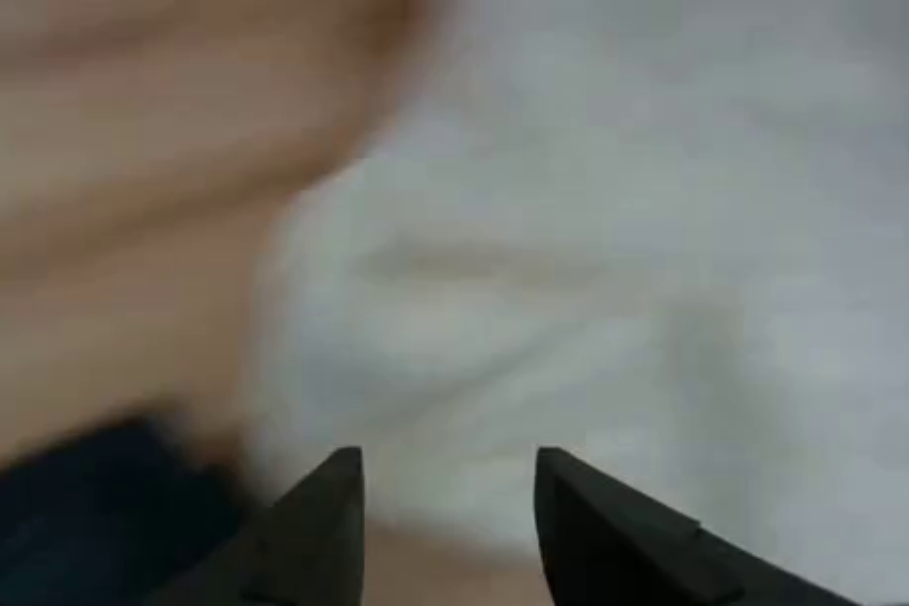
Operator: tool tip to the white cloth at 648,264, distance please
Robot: Around 7 inches to the white cloth at 648,264.
